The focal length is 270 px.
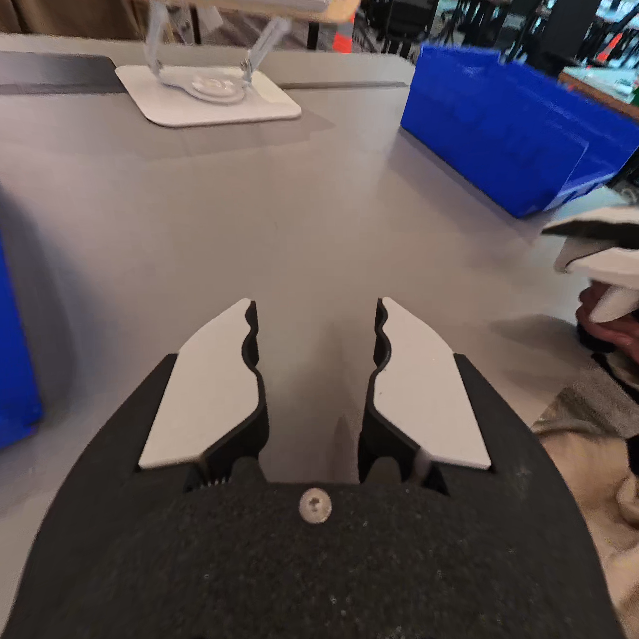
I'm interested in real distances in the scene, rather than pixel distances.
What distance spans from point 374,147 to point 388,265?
248 millimetres

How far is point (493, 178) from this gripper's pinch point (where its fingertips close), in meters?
0.396

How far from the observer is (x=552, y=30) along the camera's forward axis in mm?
1491

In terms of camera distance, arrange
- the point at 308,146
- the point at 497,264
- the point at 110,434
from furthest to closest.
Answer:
the point at 308,146
the point at 497,264
the point at 110,434

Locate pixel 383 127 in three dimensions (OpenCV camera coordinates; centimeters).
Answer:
(10.9, -33.0, 46.0)

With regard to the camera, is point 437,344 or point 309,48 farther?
point 309,48

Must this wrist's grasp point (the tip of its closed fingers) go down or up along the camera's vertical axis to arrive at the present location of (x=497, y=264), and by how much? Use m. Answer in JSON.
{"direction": "up", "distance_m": 0.056}

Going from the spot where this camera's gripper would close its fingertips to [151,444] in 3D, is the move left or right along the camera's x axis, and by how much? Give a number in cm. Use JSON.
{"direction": "left", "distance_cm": 3.8}

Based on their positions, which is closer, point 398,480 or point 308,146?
point 398,480

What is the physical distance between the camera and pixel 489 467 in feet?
0.194

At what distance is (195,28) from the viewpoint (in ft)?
4.224

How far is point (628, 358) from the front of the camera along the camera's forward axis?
0.265 meters

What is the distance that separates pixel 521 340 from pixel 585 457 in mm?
163

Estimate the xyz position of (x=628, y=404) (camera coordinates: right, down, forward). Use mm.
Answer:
(1380, 381, 1196)

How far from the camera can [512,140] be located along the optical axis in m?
0.343

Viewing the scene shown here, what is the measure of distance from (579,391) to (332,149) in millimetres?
1475

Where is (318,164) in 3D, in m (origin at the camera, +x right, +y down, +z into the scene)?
(-0.002, -0.206, 0.356)

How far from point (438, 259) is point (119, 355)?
309mm

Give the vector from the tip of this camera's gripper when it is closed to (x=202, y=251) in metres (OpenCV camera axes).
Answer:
(-0.105, -0.052, 0.099)

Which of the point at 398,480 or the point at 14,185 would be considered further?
the point at 14,185

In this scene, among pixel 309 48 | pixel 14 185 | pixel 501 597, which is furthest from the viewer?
pixel 309 48

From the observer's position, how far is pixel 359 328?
0.232m

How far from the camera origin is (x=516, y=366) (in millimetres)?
243

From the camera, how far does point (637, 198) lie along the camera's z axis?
243.5 cm

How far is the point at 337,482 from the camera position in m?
0.172

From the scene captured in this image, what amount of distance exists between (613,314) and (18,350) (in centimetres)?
40.1
